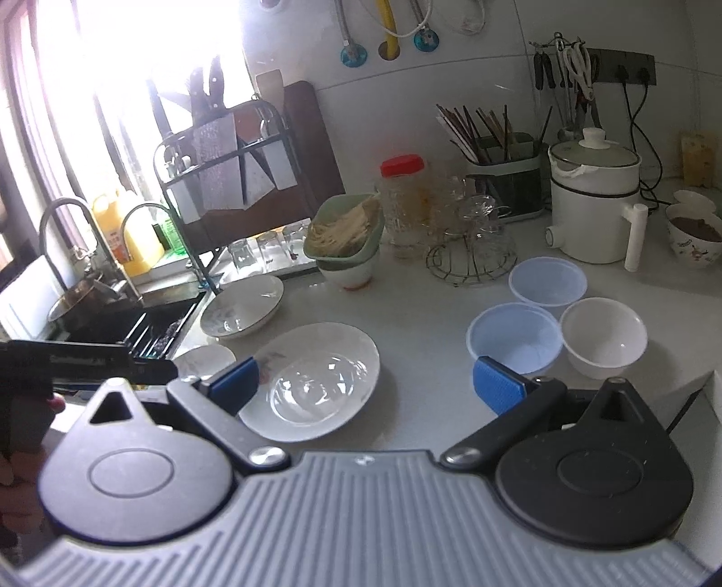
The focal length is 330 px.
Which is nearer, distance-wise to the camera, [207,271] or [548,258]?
[548,258]

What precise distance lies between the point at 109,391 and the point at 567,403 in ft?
0.415

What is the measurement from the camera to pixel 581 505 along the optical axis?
0.035 meters

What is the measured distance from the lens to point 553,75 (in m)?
0.525

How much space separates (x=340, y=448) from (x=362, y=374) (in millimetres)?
106

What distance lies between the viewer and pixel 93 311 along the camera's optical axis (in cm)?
82.6

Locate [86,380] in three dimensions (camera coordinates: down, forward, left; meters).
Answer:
(0.064, 0.144, 0.170)

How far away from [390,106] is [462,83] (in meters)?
0.166

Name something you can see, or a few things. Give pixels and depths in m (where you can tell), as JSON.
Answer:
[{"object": "patterned bowl", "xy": [693, 242]}, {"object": "blue bowl", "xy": [515, 341], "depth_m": 0.398}, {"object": "flowered plate", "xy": [316, 384], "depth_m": 0.436}]

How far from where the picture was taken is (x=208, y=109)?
0.506 meters

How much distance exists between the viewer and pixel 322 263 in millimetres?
574

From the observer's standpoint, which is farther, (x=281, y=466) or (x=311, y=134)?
(x=311, y=134)

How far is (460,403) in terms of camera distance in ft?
1.173

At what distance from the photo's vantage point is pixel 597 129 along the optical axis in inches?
16.22

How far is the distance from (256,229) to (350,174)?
0.795ft

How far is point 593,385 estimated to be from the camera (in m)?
0.309

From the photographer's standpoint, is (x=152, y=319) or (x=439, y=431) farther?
(x=152, y=319)

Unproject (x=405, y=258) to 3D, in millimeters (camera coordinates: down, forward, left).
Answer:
(-36, 648, -81)
